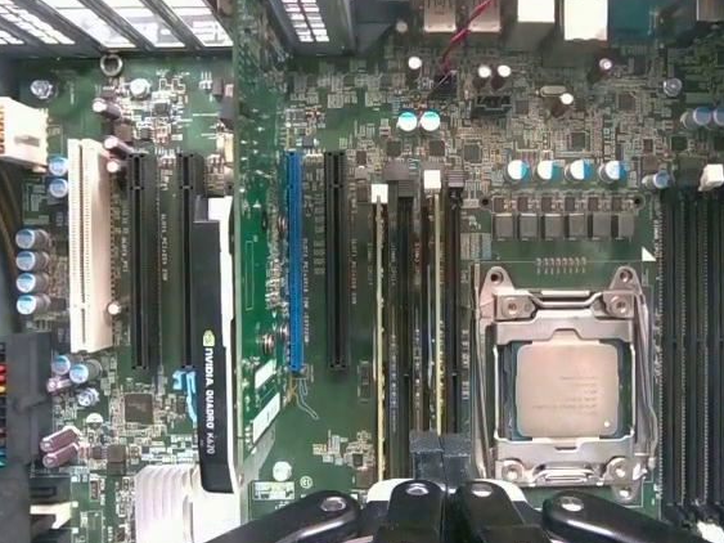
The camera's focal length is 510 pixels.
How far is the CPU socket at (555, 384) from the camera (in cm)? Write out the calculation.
Physical span ≈ 7.5 cm
Edges: (476, 384), (650, 384)
Apparent span = 650 - 476 = 174 px
Distance from the camera = focal length × physical span / apparent span = 510 × 7.5 / 174 = 22.0 cm
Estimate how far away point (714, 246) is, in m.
0.22
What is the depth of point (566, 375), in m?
0.21
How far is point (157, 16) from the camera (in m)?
0.18
